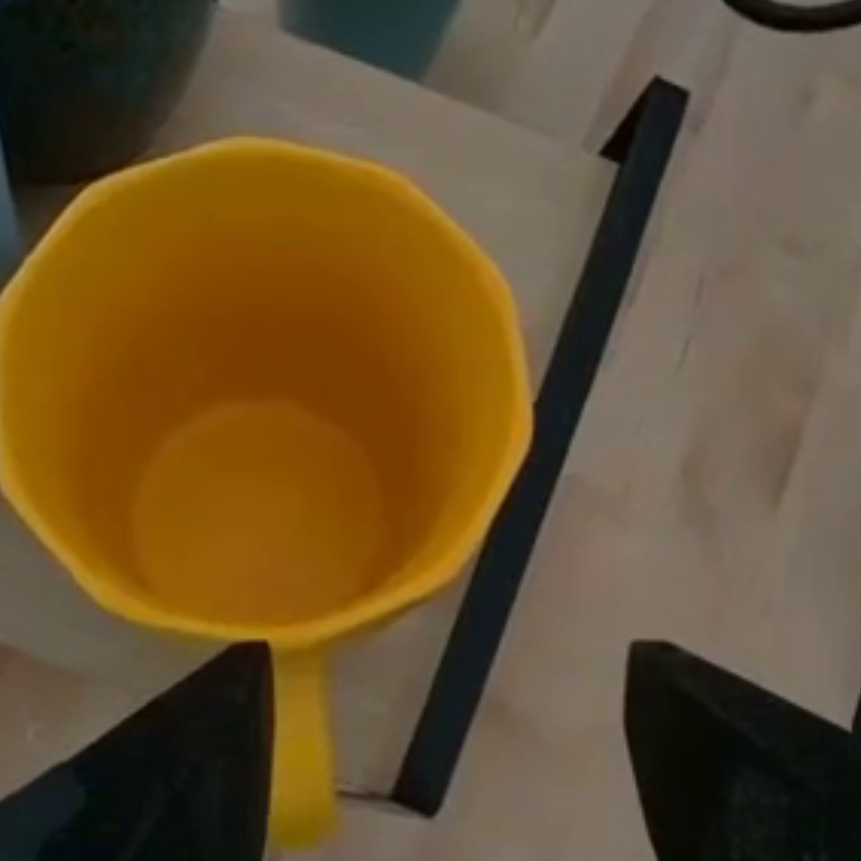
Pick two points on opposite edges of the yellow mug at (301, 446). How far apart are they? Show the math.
Actual span ≈ 8.5 cm
Edges: (96, 185), (422, 599)
Span in pixels = √((422 − 96)² + (599 − 185)²) = 527 px
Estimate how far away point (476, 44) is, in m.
0.481
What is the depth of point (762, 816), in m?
0.077
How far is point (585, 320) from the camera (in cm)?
26.8
